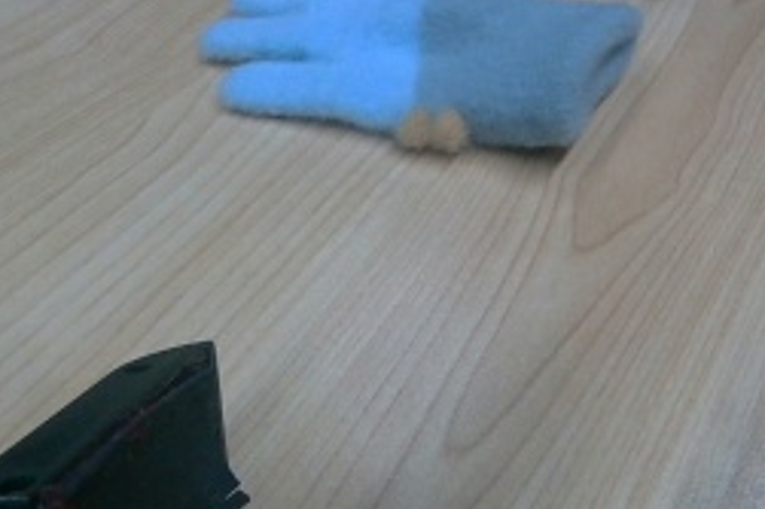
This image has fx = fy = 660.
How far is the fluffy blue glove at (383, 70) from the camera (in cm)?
18.8
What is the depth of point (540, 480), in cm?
11.9
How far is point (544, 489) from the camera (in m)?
0.118
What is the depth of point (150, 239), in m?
0.159
